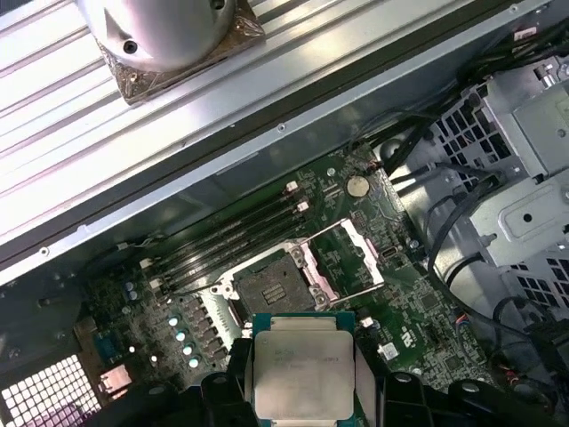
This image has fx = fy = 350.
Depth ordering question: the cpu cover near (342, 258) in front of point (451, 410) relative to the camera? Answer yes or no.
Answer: no
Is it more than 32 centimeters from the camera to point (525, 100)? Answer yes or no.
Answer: no
